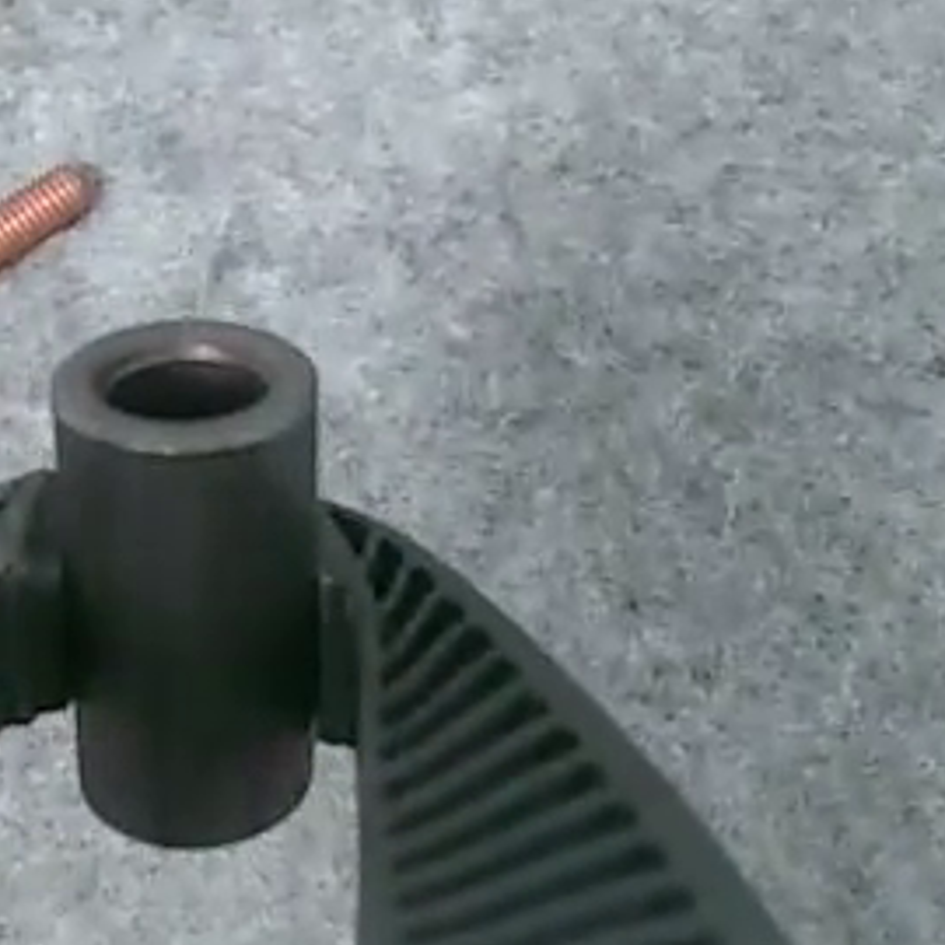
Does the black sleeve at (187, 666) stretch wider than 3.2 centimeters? No.
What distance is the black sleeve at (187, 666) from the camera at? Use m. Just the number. 0.120
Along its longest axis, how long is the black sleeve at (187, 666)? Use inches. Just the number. 1.7
